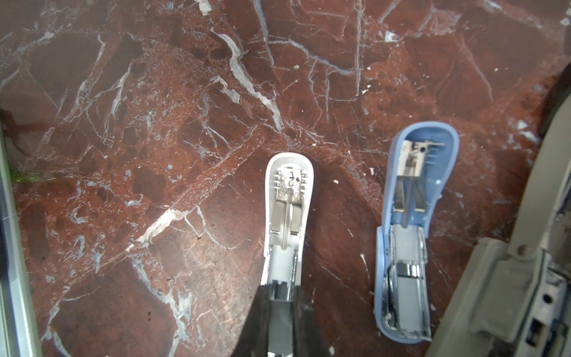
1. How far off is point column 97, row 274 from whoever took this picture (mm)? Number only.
151
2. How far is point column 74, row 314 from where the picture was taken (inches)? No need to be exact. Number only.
6
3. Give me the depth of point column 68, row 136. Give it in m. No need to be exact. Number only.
0.19
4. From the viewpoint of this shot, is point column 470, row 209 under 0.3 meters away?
Yes
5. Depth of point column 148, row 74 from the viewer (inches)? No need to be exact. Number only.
8
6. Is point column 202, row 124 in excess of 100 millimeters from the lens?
Yes
